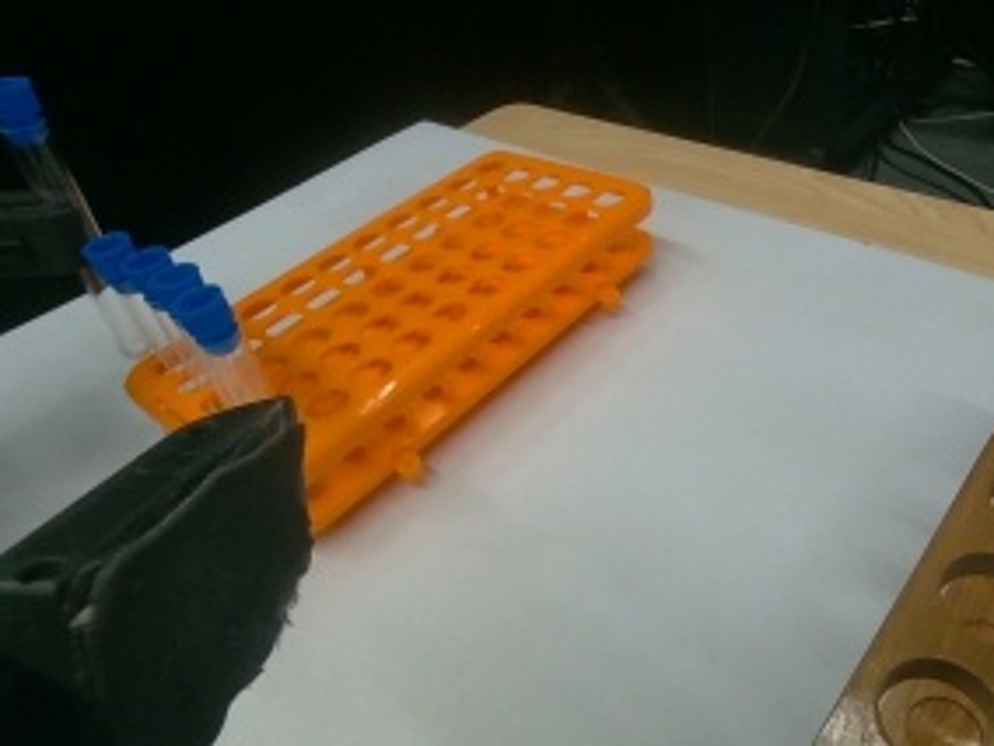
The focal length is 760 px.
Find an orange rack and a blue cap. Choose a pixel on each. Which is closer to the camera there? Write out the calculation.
Orange rack: at (390, 330), depth ~ 34.0 cm
Blue cap: at (204, 316), depth ~ 24.0 cm
Depths: 24.0 < 34.0
Closer: blue cap
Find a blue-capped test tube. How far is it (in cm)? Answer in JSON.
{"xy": [8, 96], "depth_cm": 25.7}
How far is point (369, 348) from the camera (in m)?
0.325
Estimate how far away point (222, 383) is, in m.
0.265
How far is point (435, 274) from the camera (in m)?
0.360
